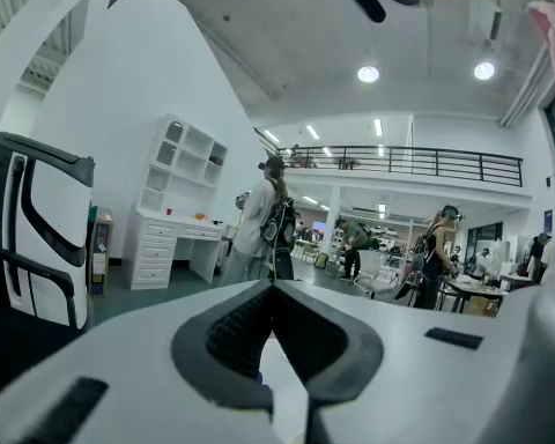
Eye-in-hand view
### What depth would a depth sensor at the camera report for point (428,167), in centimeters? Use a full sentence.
Looking through the camera, point (428,167) is about 388 cm away.

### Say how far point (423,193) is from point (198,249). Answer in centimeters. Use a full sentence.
The actual distance between point (423,193) and point (198,249) is close to 500 cm.

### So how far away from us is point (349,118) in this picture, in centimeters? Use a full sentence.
Point (349,118) sits 525 cm from the camera.

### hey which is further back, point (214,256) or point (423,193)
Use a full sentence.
Given point (214,256) and point (423,193), the farther one from the lens is point (423,193).

